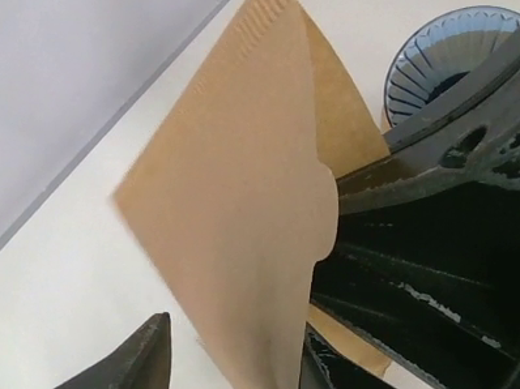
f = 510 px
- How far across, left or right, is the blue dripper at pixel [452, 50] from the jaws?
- About 14.8 centimetres to the right, I think.
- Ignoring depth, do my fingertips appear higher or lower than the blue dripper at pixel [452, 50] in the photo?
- In the photo, the fingertips appear lower than the blue dripper at pixel [452, 50].
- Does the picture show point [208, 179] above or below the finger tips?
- Point [208, 179] appears above the finger tips in the picture.
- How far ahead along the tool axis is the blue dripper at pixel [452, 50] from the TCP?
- 23.8 centimetres forward.
